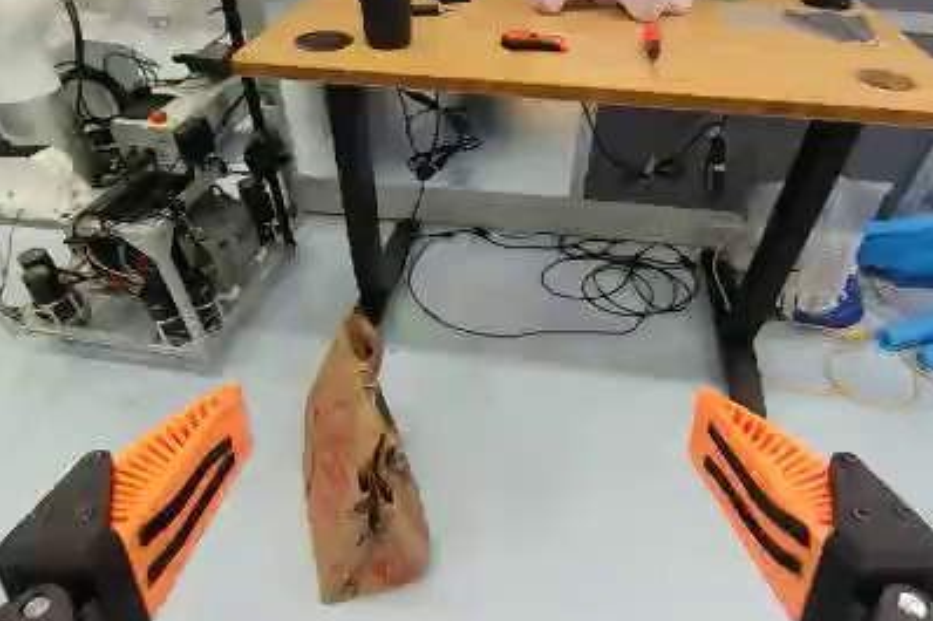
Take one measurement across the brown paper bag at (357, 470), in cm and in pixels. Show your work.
True size ~ 42.8 cm
Edge pixels: (335, 334), (378, 590)
Size in pixels = sqrt((378 - 335)**2 + (590 - 334)**2) = 260 px
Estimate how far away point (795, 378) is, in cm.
128.8
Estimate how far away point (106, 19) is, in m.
1.07
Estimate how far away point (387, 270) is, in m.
1.50
